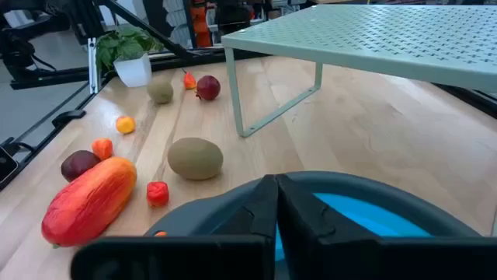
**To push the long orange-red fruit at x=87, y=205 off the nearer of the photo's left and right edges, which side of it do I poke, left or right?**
right

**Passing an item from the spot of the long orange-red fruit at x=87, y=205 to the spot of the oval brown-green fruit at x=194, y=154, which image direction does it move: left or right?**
right

